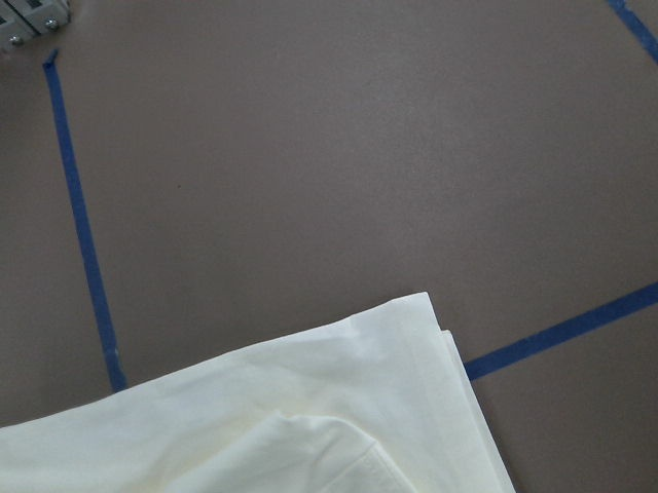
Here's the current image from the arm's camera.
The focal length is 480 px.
Q: Is it the spot at pixel (188, 47) or the spot at pixel (151, 429) that's farther from the camera?
A: the spot at pixel (188, 47)
B: the spot at pixel (151, 429)
A: A
Q: Is it the spot at pixel (468, 396) or the spot at pixel (486, 77) that's farther from the camera?
A: the spot at pixel (468, 396)
B: the spot at pixel (486, 77)
A: B
Q: Is it the spot at pixel (121, 394) or the spot at pixel (488, 450) that's farther from the camera?
A: the spot at pixel (121, 394)
B: the spot at pixel (488, 450)
A: A
Q: I'd like to know the distance between the spot at pixel (151, 429) and the spot at pixel (468, 396).
A: 0.058 m
B: 0.182 m
C: 0.103 m
A: B
